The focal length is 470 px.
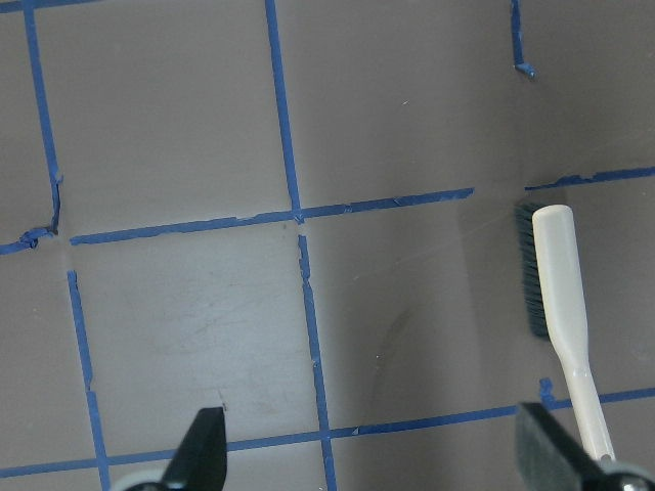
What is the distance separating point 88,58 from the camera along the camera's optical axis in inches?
18.67

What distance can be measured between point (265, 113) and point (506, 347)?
352 mm

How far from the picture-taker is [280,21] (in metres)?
0.475

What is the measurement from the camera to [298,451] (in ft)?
1.675

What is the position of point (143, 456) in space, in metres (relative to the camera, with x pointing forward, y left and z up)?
(0.507, 0.199, -0.224)

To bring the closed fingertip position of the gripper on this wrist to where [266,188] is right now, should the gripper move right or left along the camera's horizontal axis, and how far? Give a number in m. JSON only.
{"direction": "left", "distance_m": 0.078}

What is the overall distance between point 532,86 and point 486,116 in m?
0.055

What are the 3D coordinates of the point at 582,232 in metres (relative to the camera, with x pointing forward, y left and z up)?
(0.498, -0.265, 0.015)

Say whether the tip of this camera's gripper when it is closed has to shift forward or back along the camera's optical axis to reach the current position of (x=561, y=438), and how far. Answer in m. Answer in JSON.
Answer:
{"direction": "back", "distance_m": 0.039}

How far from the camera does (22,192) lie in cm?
48.3

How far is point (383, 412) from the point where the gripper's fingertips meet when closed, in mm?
372

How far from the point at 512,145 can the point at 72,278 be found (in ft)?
1.558

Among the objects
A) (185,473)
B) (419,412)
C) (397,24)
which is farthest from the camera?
(419,412)

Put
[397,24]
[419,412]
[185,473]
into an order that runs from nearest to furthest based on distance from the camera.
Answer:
[185,473]
[397,24]
[419,412]

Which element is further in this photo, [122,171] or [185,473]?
[122,171]

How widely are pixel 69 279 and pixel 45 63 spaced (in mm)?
219

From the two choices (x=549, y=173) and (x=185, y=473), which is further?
(x=549, y=173)

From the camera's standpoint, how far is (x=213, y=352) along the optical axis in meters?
0.500

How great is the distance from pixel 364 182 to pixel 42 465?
0.458 meters

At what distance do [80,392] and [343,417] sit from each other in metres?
0.280

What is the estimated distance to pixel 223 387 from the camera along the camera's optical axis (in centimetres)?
50.3

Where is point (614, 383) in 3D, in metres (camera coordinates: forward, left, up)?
(0.513, -0.308, -0.147)

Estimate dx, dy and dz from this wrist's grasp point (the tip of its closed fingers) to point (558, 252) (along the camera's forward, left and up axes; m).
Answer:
(0.281, -0.200, 0.053)

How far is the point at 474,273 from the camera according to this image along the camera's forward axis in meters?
0.499

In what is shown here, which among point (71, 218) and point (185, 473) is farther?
point (71, 218)

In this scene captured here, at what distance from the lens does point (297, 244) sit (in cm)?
49.3

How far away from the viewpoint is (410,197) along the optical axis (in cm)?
49.2
